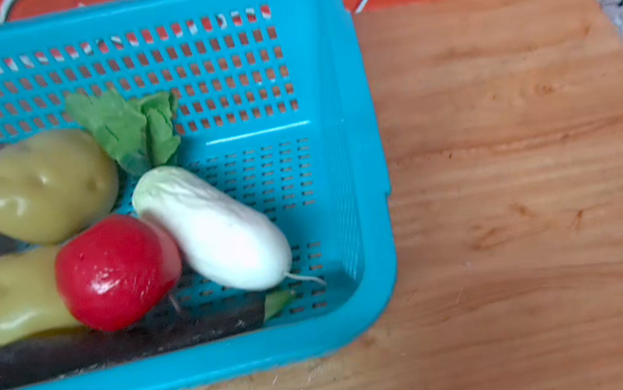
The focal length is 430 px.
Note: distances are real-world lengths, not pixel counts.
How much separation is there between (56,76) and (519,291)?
14.15 inches

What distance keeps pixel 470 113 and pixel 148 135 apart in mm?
259

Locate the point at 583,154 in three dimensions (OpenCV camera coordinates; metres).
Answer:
(0.210, -0.031, 0.296)

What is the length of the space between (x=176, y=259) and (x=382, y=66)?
250 millimetres

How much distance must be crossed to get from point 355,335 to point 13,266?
23.1 centimetres

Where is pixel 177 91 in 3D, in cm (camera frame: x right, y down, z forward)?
(-9.8, -7.3, 37.3)

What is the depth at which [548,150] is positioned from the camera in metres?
0.307

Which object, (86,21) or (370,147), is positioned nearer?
(370,147)

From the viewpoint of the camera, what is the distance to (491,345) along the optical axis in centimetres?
23.6

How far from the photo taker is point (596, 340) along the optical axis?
219 mm

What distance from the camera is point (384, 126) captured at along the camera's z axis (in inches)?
14.36

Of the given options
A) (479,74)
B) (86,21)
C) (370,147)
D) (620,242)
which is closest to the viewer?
(370,147)

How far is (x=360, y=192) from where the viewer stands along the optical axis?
194mm

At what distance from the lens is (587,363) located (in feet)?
0.701

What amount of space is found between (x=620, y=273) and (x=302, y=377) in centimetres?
21.4

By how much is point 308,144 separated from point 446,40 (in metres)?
0.171

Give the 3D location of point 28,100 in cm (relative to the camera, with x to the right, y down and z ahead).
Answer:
(-20.2, -6.2, 37.8)

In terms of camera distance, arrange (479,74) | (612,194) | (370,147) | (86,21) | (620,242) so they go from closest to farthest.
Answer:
(370,147) < (620,242) < (612,194) < (86,21) < (479,74)

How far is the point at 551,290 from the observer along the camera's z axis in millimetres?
244

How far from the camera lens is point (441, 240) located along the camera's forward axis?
0.942 feet

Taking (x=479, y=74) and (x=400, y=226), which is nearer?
(x=400, y=226)

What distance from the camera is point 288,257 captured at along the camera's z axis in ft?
0.902

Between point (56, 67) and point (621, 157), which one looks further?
point (56, 67)
